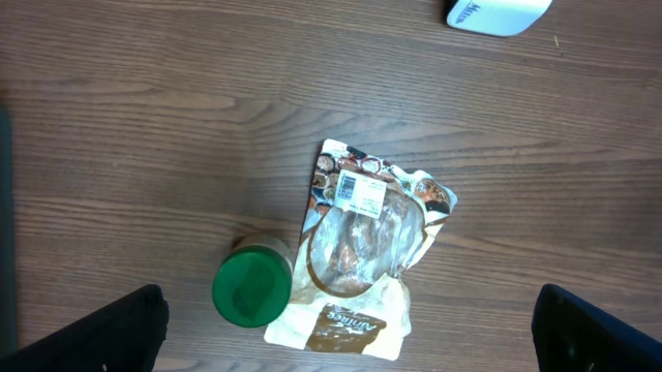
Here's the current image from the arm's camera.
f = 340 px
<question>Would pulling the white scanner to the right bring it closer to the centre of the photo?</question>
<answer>no</answer>
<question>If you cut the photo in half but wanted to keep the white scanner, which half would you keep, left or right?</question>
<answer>right</answer>
